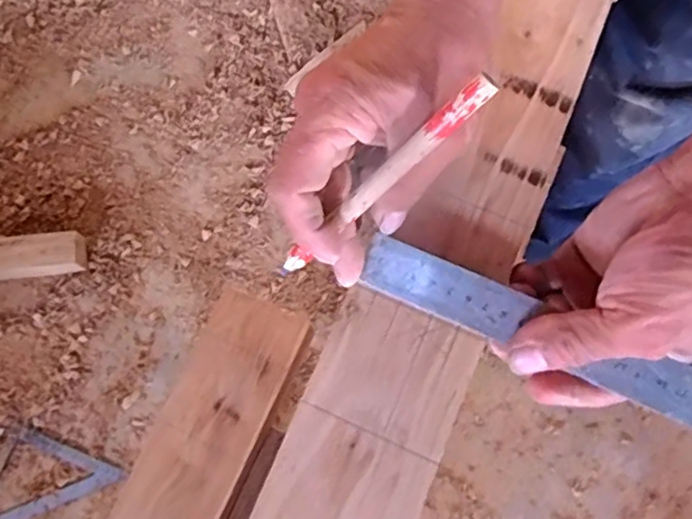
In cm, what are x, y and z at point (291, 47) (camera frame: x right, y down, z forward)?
(-10.6, -41.0, 120.3)

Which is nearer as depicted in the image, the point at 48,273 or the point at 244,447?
the point at 244,447

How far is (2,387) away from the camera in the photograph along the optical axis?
103.4 centimetres

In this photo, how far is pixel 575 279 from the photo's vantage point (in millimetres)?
354

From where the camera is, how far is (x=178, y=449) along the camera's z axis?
1.578 feet

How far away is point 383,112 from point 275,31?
102.0cm

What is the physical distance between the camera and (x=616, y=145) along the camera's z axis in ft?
2.203

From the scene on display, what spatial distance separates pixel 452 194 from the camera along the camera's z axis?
1.165 ft

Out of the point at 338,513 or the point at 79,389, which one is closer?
the point at 338,513

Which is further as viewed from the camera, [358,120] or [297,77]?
[297,77]

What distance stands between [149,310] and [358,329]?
0.824 m

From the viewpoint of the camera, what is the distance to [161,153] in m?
1.155

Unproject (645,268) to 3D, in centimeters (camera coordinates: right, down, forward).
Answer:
(13.2, 0.4, 28.7)

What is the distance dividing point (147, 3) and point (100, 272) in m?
0.562

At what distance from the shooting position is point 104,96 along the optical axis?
1.186 m

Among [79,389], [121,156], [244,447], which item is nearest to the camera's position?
[244,447]

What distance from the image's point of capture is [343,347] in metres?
0.332

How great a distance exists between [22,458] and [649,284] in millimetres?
1032

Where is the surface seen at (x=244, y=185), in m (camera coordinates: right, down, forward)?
(-0.186, -0.136, 1.139)

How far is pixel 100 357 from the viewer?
1.055 m

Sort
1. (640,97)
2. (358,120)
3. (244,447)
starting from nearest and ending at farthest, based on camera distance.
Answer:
(358,120) < (244,447) < (640,97)

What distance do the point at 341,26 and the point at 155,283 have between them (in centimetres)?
60.1

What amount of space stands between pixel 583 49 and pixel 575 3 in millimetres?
33
